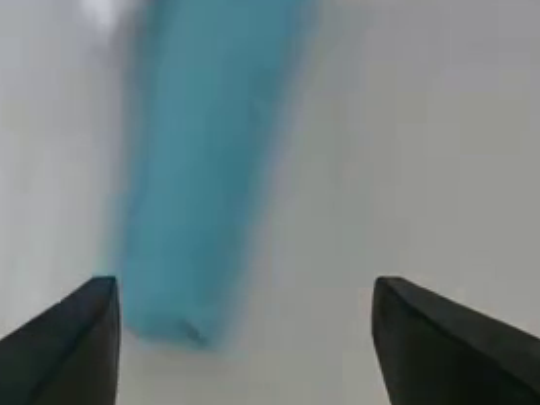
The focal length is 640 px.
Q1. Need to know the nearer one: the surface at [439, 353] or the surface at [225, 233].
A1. Pretty sure it's the surface at [439, 353].

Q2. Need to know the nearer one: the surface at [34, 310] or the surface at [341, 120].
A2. Pretty sure it's the surface at [34, 310].

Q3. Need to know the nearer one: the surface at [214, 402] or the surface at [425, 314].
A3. Pretty sure it's the surface at [425, 314].

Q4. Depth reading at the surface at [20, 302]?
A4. Approximately 24.9 cm.

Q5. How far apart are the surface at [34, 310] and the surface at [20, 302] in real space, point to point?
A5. Estimated: 0.7 cm.

